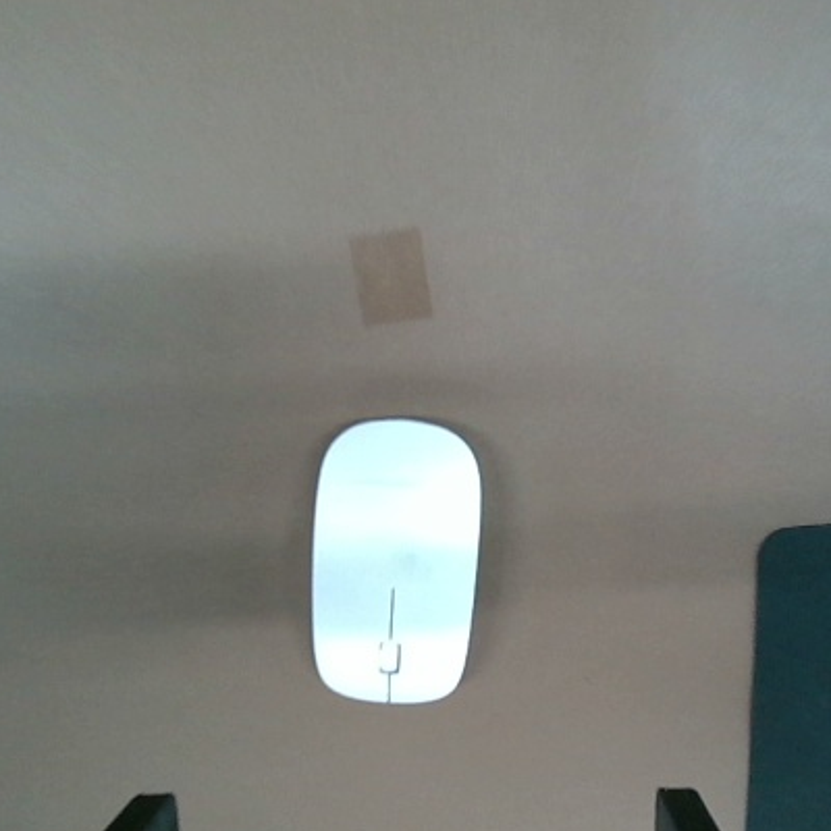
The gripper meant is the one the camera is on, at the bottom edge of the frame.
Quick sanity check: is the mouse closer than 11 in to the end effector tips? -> Yep
